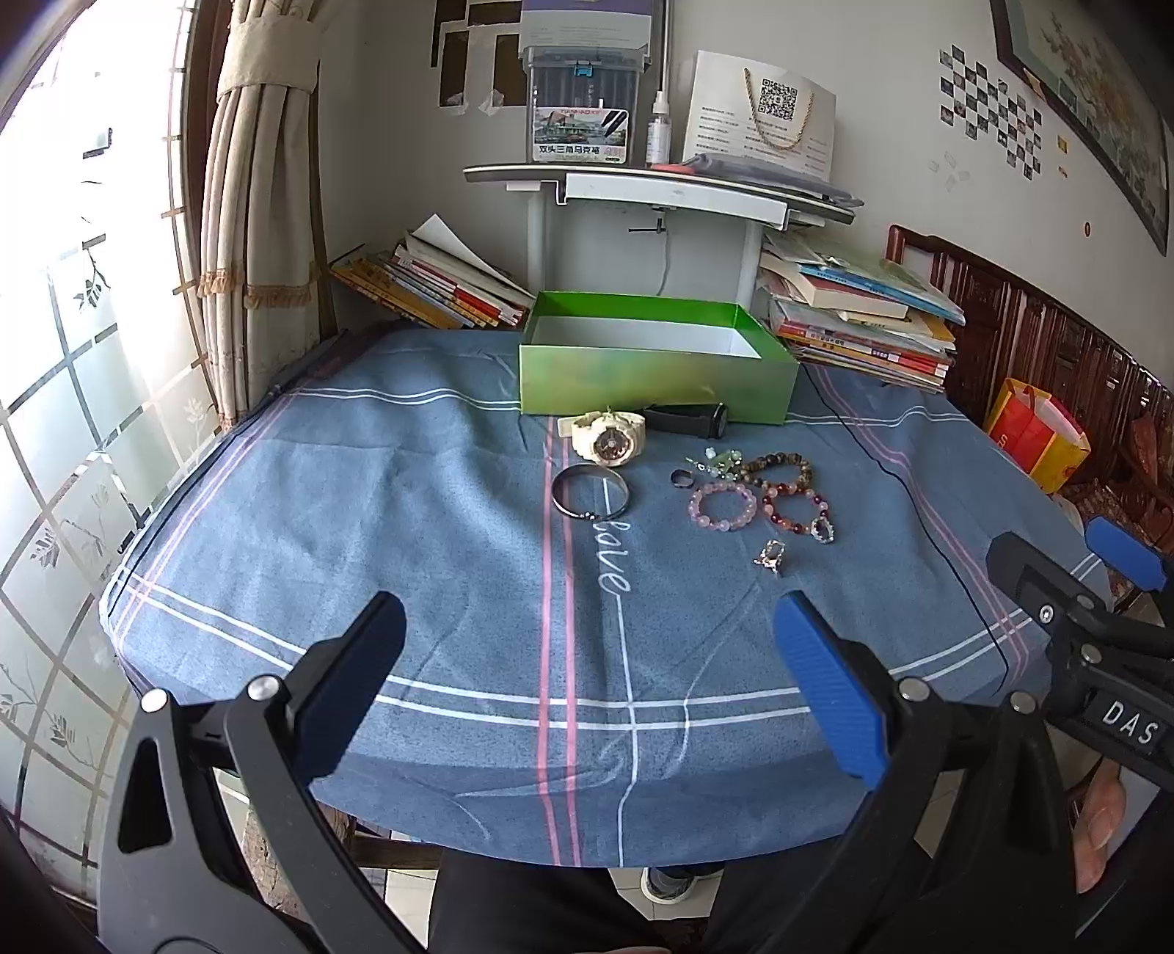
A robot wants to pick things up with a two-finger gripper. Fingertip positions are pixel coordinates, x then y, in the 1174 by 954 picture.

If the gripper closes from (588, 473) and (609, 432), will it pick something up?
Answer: Yes

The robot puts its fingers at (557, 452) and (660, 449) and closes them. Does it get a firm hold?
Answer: Yes

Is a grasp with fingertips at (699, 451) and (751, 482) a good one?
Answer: Yes

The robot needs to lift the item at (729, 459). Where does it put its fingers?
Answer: [[707, 455], [739, 479]]

